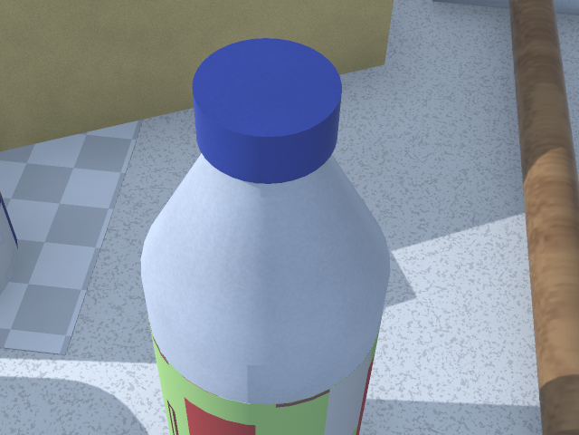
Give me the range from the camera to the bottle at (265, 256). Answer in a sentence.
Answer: Along the camera's viewing axis, the bottle at (265, 256) is 179 mm out.
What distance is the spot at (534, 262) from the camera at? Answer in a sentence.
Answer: Along the camera's viewing axis, the spot at (534, 262) is 352 mm out.
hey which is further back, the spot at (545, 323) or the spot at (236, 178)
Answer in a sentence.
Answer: From the camera's viewpoint, the farther of the spot at (545, 323) and the spot at (236, 178) is the spot at (545, 323).
